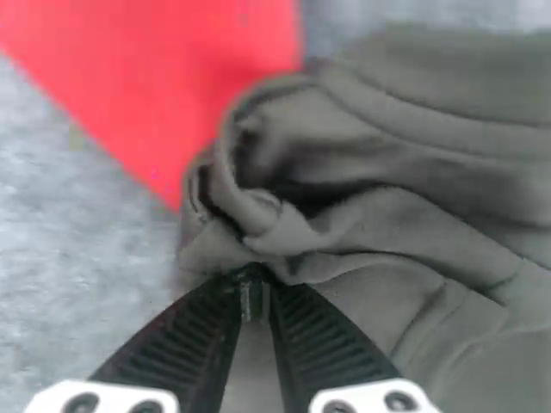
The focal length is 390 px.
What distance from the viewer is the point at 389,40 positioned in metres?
0.09

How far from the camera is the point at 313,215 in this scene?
11.4cm

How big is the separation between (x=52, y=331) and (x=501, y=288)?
0.488 ft

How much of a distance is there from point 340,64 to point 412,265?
66 millimetres

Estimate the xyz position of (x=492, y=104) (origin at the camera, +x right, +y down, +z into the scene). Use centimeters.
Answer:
(5.3, -2.6, 9.9)

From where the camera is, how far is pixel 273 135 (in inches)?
4.01

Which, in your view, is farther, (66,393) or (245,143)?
(245,143)

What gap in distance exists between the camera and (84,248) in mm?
117

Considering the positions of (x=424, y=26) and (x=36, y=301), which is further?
(x=36, y=301)

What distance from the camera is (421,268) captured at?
0.406 feet

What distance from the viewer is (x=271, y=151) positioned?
104 mm

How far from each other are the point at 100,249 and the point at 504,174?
0.12 metres

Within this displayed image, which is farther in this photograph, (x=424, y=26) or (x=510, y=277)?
(x=510, y=277)

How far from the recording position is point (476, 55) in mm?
94

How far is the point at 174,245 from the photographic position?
11.7 centimetres

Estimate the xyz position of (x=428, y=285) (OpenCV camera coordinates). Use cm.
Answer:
(4.7, 2.6, 12.7)

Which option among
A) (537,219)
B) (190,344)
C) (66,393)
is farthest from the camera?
(537,219)

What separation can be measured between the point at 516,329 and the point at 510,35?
3.72 inches

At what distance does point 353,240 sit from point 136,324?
0.08 meters

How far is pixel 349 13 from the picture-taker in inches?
3.61

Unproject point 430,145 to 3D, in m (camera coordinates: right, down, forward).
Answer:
(0.039, -0.016, 0.103)

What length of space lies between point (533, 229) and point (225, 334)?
0.310 feet

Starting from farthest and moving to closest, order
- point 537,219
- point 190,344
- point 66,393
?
point 537,219 → point 190,344 → point 66,393
